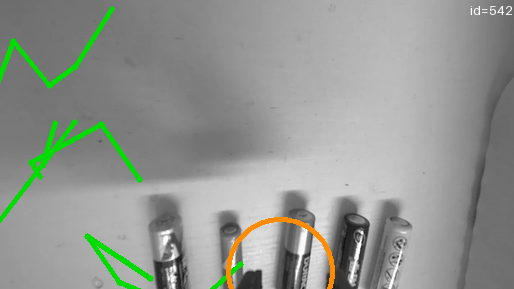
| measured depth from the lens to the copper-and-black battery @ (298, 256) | 13 centimeters |
